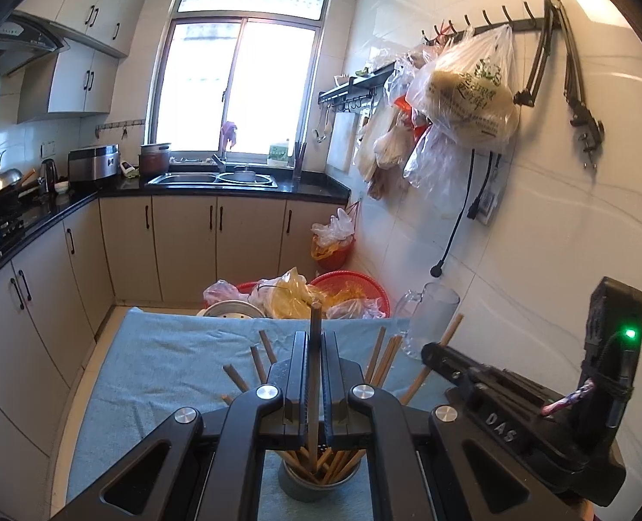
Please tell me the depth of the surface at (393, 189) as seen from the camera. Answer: I'd say 1.01 m.
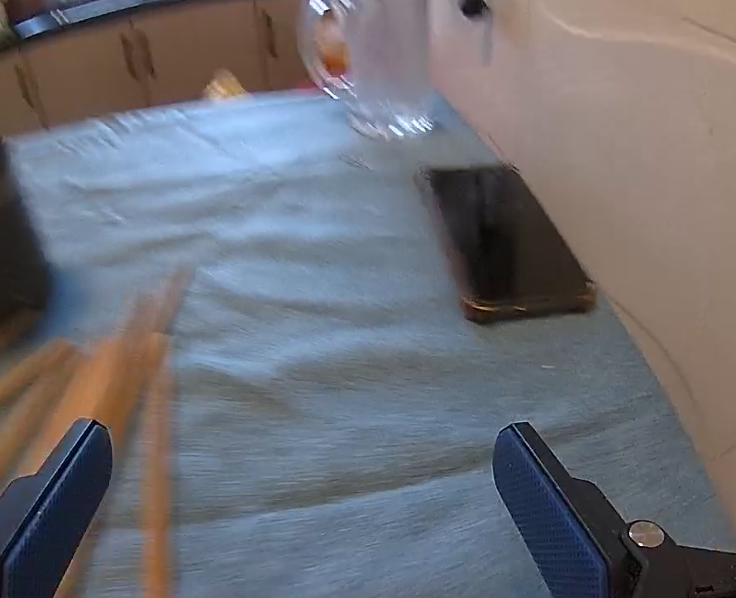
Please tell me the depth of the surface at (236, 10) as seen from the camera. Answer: I'd say 1.24 m.
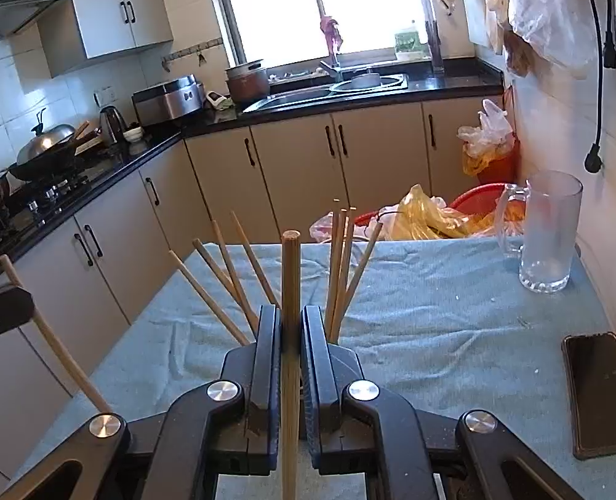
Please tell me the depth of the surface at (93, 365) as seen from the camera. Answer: I'd say 1.14 m.
